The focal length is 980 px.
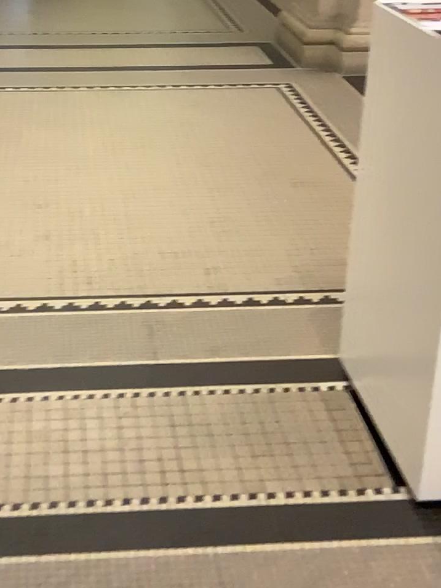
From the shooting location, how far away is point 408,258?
2.11m

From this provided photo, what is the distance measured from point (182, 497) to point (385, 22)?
3.69 feet

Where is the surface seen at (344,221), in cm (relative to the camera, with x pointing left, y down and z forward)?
(-46, -27, 368)

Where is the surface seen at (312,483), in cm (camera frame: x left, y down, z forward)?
(-20, 42, 228)

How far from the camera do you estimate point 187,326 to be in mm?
2903

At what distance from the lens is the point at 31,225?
3.51 meters

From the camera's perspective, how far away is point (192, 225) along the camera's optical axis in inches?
140

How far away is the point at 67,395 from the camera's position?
256cm

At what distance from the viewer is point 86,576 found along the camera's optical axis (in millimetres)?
1980

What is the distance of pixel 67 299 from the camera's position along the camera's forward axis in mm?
3018

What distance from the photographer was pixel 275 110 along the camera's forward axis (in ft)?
16.0

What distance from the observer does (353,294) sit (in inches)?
96.3

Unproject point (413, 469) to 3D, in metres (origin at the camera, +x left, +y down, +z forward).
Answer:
(-0.41, 0.37, 2.17)
